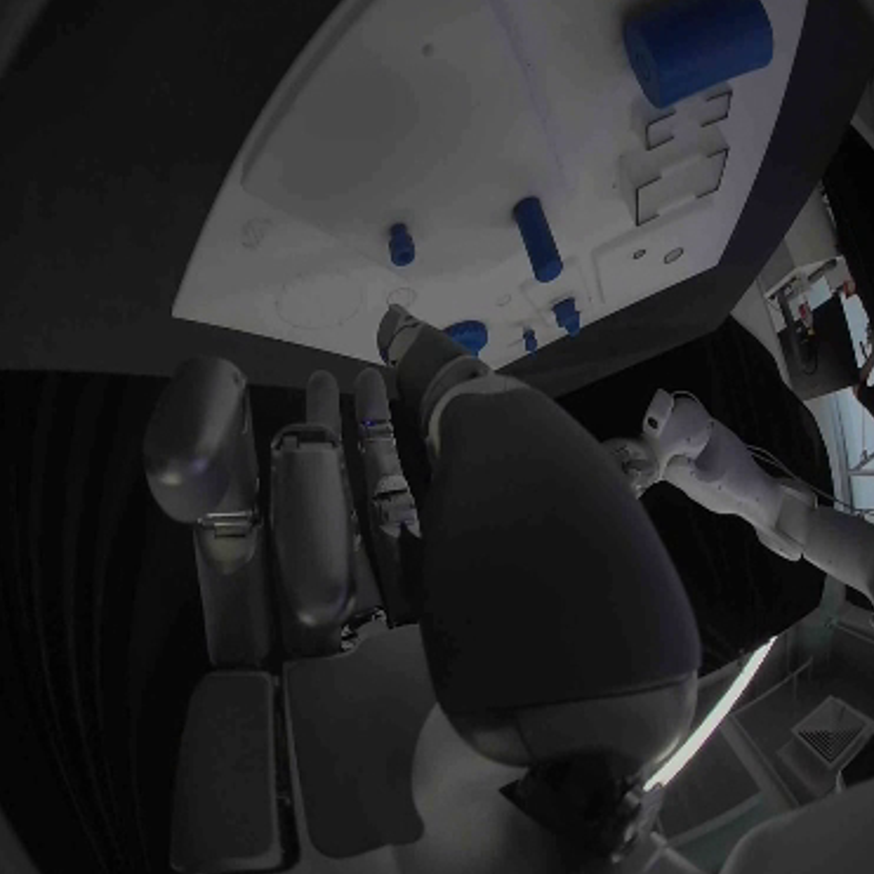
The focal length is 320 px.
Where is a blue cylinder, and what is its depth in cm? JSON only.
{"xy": [528, 213], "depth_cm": 15.2}
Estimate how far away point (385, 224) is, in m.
0.15
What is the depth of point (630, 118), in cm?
11.8
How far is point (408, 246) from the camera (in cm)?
14.7
